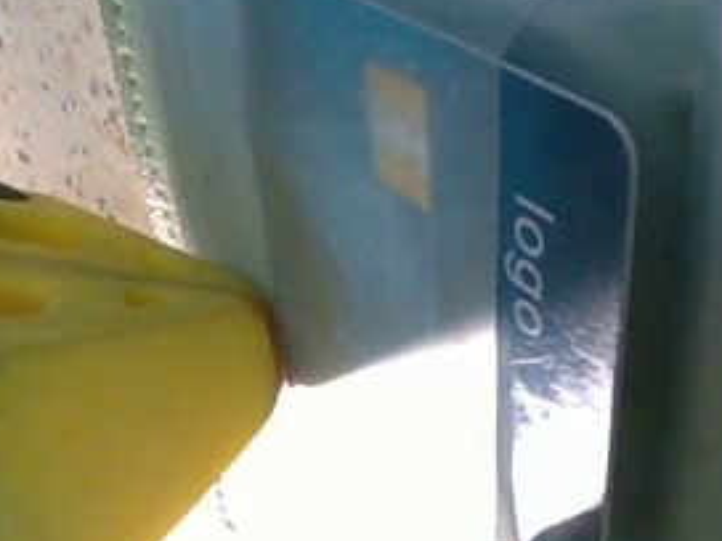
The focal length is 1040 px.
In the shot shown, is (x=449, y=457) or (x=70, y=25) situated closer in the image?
(x=449, y=457)

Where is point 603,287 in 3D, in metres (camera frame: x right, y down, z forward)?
(0.018, 0.001, 0.078)

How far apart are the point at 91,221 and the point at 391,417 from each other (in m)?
0.046

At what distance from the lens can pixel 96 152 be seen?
166 mm

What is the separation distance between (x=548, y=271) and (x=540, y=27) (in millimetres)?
19

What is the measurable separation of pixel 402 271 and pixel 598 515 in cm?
3.0

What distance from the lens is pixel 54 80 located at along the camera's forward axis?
0.554 feet

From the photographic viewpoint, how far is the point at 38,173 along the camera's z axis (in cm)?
18.8

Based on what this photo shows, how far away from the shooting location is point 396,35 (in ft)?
0.298

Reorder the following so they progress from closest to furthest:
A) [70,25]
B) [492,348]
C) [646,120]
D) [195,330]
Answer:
[646,120]
[492,348]
[195,330]
[70,25]

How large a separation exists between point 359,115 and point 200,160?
0.113 ft

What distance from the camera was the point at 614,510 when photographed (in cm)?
8.7

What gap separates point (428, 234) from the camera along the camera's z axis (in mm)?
96

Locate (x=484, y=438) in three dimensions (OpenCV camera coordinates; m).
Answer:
(0.012, 0.016, 0.099)

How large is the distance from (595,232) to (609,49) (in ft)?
0.045

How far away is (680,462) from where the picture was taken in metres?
0.083

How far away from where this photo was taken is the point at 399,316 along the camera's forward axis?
0.105 m

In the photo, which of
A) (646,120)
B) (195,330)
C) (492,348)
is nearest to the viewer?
(646,120)

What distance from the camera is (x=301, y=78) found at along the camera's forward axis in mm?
104

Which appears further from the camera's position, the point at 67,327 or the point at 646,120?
the point at 67,327

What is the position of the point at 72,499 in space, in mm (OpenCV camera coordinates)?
(-26, 21, 104)

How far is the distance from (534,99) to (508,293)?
0.71 inches

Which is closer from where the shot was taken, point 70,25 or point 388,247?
point 388,247
